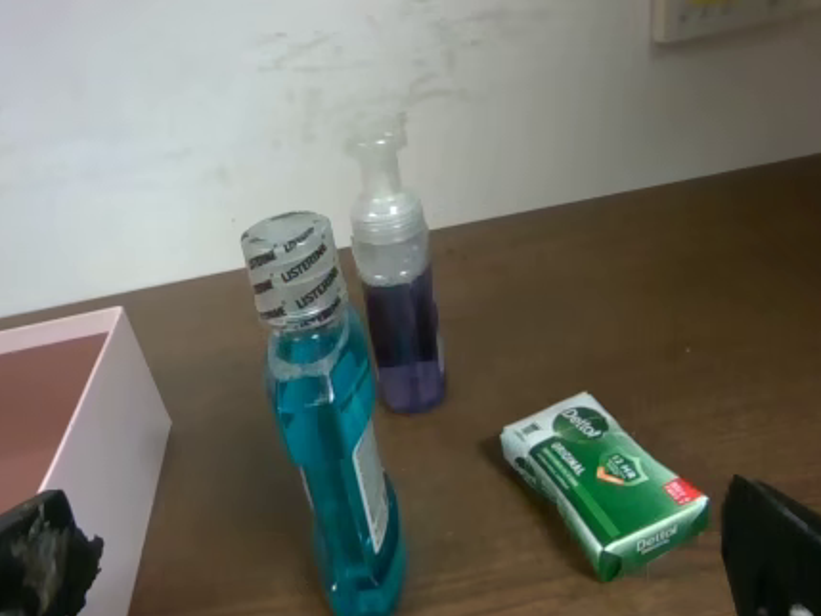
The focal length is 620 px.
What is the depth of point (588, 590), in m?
0.266
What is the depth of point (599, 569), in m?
0.261
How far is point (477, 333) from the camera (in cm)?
45.5
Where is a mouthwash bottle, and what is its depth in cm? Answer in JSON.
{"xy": [337, 456], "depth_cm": 22.2}
